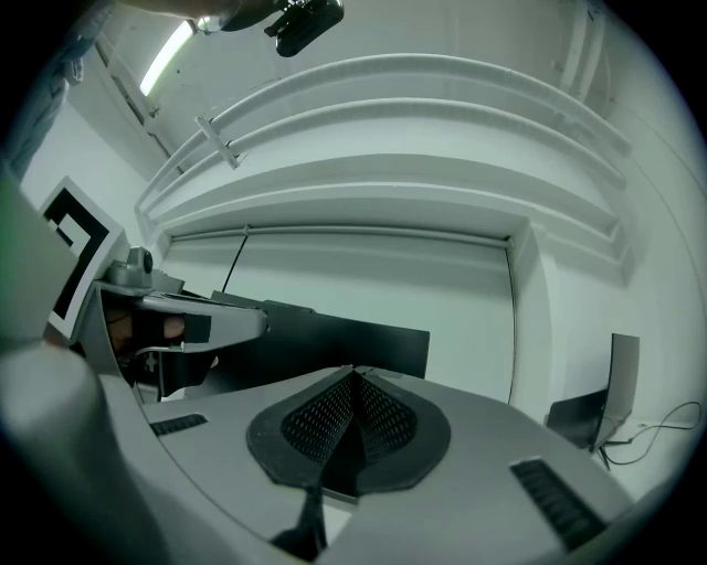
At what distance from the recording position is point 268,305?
0.989 ft

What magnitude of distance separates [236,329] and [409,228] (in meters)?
0.831

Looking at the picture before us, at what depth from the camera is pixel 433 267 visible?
0.735m

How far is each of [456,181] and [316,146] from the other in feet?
2.557

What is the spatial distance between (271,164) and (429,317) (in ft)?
3.890

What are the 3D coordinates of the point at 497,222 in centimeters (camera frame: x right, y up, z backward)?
(67.5, 28.9, -62.0)

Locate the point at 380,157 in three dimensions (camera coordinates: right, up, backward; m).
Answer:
(0.120, 0.589, -0.665)

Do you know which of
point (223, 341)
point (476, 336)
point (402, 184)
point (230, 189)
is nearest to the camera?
point (223, 341)

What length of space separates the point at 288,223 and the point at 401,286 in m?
0.750

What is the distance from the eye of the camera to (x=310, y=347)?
257 mm

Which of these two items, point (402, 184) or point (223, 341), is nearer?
point (223, 341)

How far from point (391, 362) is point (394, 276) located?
22.12 inches

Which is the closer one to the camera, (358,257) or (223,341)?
(223,341)

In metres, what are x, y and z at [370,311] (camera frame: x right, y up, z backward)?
(0.069, -0.125, -0.719)

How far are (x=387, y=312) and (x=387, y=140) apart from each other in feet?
2.838

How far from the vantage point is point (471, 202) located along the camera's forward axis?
0.599m

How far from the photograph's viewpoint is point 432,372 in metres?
0.589

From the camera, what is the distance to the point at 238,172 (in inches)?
34.98

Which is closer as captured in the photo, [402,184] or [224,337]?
[224,337]

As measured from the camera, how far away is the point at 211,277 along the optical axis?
990 millimetres

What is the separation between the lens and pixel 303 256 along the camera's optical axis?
88.1 centimetres

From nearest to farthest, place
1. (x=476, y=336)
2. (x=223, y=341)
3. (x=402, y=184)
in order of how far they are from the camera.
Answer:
1. (x=223, y=341)
2. (x=476, y=336)
3. (x=402, y=184)

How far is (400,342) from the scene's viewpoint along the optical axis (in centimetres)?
23.6
